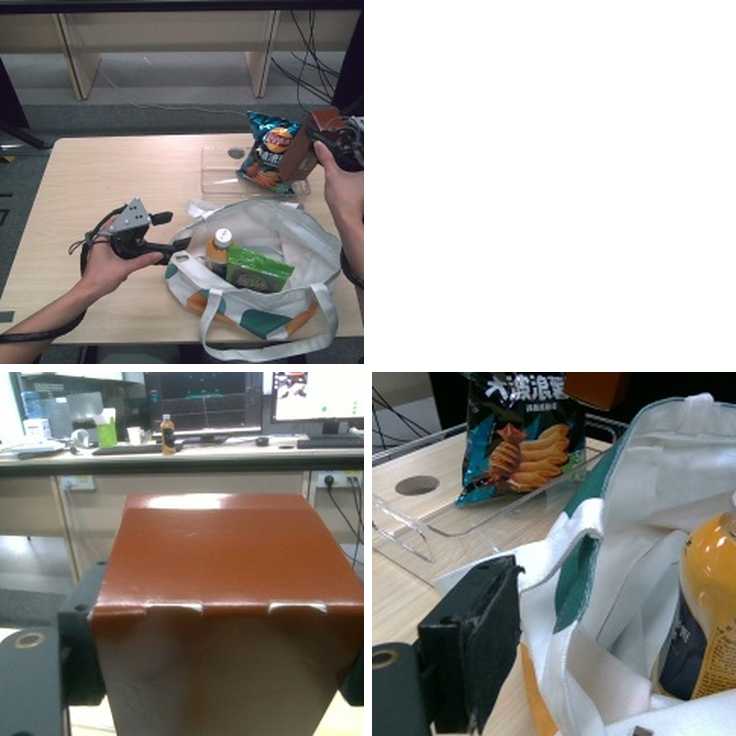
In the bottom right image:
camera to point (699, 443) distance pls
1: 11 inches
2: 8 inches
1
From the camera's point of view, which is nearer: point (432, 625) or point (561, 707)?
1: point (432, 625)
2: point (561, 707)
1
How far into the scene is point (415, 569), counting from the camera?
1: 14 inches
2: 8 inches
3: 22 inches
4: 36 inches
1
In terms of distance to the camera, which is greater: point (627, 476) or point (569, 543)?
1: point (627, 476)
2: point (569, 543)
1
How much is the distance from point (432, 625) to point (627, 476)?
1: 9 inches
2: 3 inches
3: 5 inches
1
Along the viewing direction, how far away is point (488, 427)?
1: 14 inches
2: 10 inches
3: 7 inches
1
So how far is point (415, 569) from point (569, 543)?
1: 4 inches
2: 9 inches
2
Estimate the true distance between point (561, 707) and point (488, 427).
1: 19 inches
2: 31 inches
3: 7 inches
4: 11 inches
4
